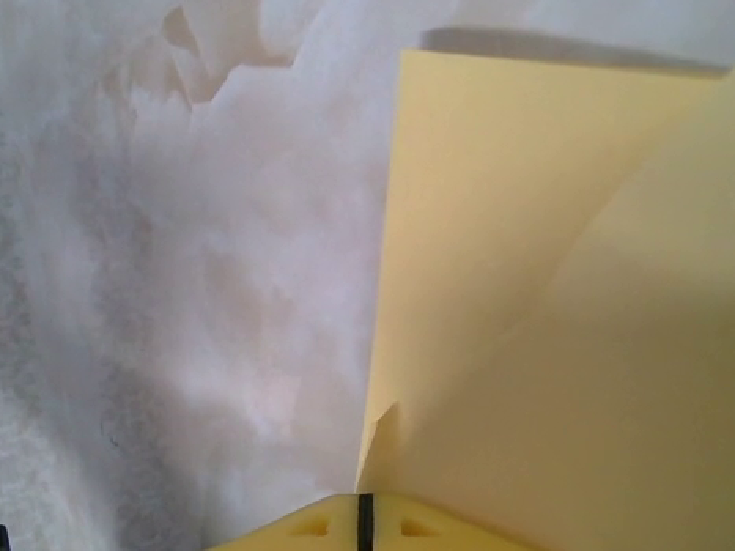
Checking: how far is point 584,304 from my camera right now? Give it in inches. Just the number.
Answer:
2.6
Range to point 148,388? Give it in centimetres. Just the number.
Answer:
16.0
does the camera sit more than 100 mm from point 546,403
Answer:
No
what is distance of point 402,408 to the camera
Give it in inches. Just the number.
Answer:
3.5
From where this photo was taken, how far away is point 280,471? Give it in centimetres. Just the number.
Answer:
11.8
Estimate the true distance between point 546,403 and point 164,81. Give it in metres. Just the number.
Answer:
0.106
